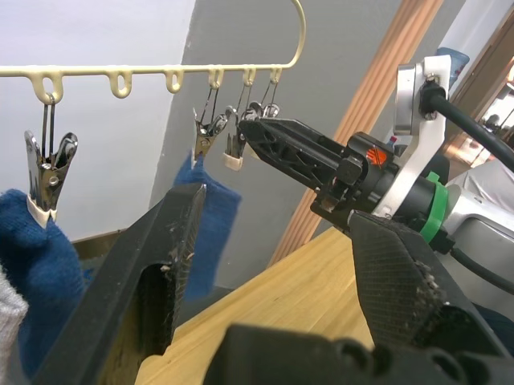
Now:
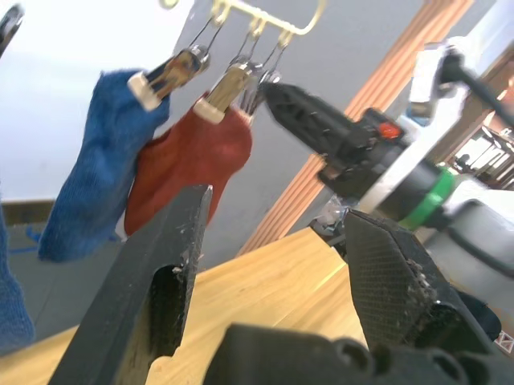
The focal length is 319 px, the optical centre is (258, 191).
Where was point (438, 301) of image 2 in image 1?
on the gripper
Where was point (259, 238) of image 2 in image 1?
[287, 245]
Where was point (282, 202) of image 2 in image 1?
[302, 208]
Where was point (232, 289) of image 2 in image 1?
[267, 299]
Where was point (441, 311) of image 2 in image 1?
on the gripper
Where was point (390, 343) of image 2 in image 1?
on the gripper
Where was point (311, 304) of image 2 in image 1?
[344, 302]
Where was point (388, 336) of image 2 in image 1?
on the gripper
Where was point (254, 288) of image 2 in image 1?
[288, 295]
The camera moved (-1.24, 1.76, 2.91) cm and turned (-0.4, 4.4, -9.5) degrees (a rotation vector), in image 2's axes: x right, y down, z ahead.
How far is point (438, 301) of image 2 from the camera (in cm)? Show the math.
Same point in image 1: it moves with the camera, so can't triangulate
Depth by eye ≈ 6.1 cm
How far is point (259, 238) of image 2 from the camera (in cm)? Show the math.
Same point in image 1: (287, 245)
Lens distortion: small
With the camera's turn undone = (287, 245) rotated by (0.4, -4.4, 9.5) degrees = (253, 245)
Shift in y = 245 - 238 = 7 px, too small to triangulate
Depth by eye ≈ 61.5 cm
